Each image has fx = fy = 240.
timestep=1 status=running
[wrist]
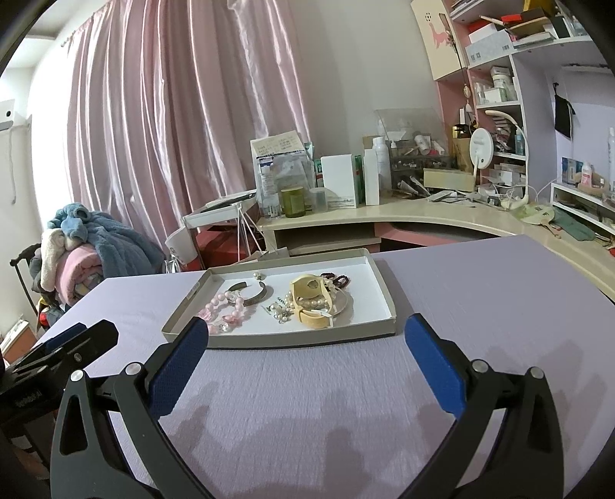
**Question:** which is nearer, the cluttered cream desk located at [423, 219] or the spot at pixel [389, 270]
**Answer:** spot at pixel [389, 270]

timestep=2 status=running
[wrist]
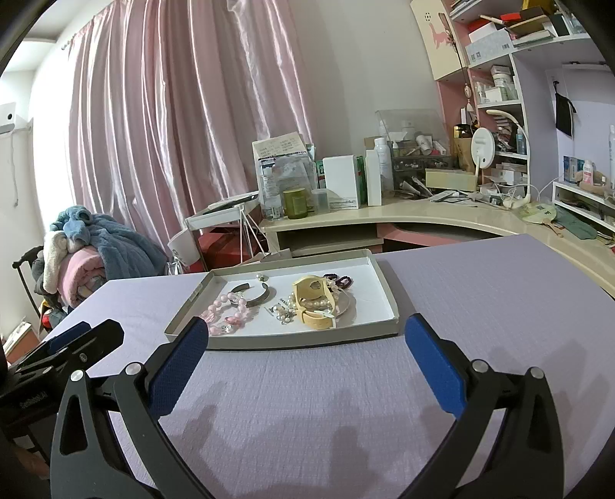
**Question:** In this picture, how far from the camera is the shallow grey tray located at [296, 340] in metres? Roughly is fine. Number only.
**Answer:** 0.24

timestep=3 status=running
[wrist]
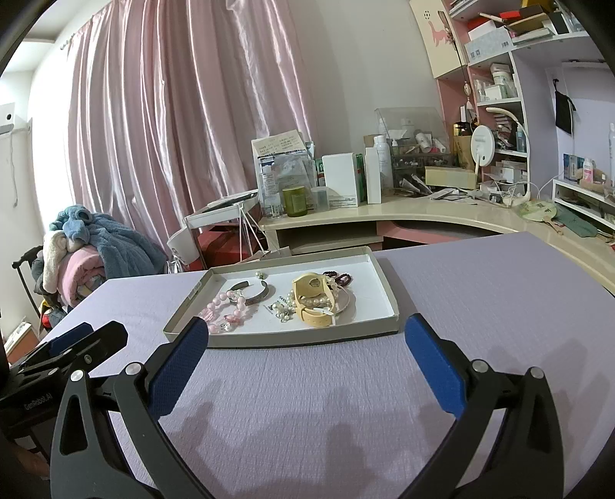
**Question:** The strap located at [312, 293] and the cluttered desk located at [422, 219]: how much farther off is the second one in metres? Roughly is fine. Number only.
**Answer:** 0.31

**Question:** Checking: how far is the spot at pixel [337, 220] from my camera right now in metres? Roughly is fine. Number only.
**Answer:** 0.72

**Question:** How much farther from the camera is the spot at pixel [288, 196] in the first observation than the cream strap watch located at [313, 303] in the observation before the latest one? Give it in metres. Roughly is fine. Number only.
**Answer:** 0.44

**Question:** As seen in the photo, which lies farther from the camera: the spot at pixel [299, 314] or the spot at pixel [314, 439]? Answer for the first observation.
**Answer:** spot at pixel [299, 314]

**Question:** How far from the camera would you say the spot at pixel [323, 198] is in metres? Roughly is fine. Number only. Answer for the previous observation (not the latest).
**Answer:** 0.81

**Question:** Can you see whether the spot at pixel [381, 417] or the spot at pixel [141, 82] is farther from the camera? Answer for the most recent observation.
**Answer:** spot at pixel [141, 82]

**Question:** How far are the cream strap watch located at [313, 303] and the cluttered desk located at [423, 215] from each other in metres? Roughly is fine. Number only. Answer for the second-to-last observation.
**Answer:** 0.51

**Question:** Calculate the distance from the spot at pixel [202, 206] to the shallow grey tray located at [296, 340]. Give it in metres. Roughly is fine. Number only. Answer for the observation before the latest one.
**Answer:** 1.02

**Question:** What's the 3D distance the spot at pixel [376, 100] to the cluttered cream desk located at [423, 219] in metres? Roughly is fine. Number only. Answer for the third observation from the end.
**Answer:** 0.69

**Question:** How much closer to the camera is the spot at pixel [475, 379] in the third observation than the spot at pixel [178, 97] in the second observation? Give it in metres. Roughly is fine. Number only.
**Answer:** 0.81

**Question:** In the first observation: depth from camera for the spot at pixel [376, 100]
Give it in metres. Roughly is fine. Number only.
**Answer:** 0.93

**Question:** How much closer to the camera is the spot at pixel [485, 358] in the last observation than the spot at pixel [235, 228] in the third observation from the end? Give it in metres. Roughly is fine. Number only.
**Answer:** 0.77

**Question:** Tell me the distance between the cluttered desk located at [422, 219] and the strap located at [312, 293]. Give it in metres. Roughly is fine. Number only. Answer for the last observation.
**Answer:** 0.48

